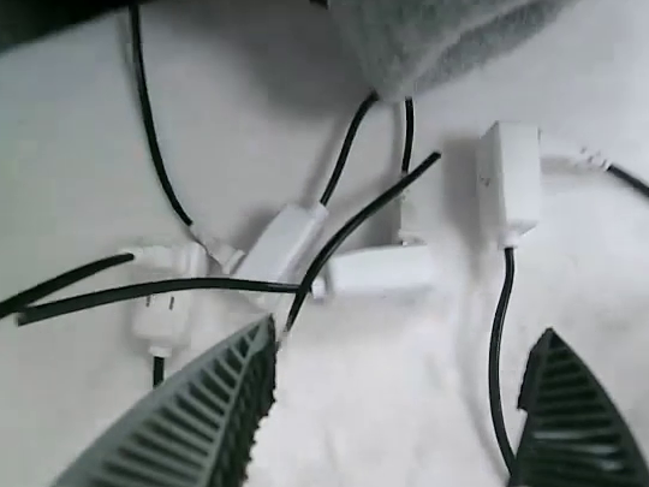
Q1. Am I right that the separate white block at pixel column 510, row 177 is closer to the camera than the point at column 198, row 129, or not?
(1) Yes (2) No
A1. (1) Yes

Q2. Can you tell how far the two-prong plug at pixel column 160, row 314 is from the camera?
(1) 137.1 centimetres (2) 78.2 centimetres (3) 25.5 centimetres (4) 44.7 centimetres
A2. (3) 25.5 centimetres

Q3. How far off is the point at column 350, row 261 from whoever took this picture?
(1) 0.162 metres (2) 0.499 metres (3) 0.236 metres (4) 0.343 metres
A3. (3) 0.236 metres

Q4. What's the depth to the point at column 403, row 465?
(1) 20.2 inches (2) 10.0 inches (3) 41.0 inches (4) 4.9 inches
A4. (2) 10.0 inches

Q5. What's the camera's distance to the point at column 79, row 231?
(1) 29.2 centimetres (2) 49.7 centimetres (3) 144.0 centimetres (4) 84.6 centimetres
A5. (1) 29.2 centimetres

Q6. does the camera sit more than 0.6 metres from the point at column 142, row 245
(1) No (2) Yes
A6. (1) No

